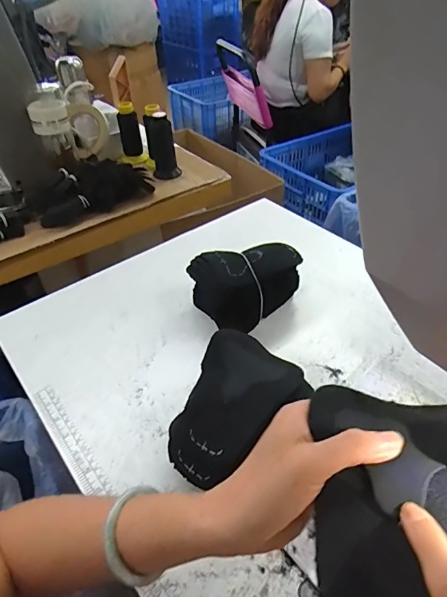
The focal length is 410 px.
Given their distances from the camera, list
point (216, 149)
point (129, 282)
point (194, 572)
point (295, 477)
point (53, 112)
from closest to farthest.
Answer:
point (295, 477) < point (194, 572) < point (129, 282) < point (53, 112) < point (216, 149)

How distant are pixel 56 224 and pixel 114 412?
0.406m

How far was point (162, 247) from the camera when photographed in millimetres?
699

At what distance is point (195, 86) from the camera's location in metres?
1.941

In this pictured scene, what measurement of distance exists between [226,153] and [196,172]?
61.0cm

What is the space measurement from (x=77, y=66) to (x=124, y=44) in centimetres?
164.4

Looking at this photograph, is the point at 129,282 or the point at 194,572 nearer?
the point at 194,572

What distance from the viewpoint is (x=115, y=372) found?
20.15 inches

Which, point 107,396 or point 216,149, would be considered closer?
point 107,396

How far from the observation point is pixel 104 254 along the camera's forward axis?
0.798 meters

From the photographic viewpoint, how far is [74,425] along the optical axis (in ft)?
1.506

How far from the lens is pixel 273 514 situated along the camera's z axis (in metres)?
0.229

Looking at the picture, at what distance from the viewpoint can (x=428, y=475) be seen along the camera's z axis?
22.8cm

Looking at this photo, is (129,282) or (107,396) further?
(129,282)

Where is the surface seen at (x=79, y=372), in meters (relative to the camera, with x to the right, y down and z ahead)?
(-0.180, 0.093, 0.516)

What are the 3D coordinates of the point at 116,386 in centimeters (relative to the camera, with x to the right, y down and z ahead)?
(-12.9, 10.6, 49.7)

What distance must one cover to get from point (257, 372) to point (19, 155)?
2.765ft

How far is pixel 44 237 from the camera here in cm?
71.7

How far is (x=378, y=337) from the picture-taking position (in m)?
0.545

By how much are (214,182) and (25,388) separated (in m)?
0.548

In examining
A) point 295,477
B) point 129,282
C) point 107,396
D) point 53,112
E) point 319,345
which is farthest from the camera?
point 53,112

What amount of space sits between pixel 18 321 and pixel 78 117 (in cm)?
50.7

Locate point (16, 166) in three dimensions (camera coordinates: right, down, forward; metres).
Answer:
(-0.484, -0.309, 0.967)
